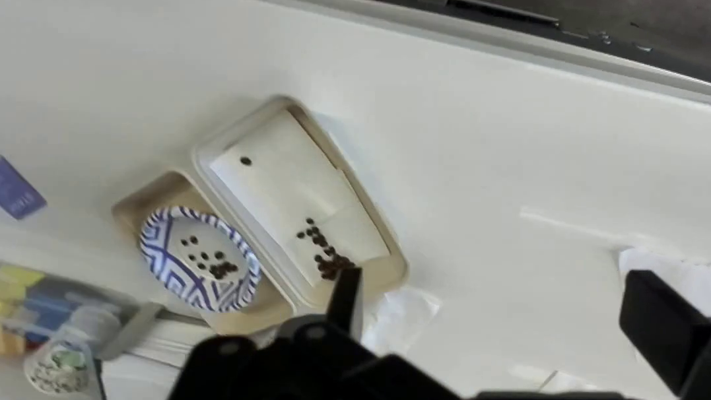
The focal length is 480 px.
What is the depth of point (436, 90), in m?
0.46
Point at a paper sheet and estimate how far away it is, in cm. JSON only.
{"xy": [284, 170], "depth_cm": 52.1}
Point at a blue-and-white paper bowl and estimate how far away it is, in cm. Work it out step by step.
Position in the image: (179, 267)
Edge pixels: (145, 221), (254, 295)
Apparent size = sqrt((254 - 145)^2 + (295 - 221)^2) = 132 px
True size ≈ 14.5 cm
Distance = focal length * true size / apparent size = 480 * 14.5 / 132 = 52.7 cm
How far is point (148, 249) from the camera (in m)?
0.55
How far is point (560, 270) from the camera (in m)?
0.54
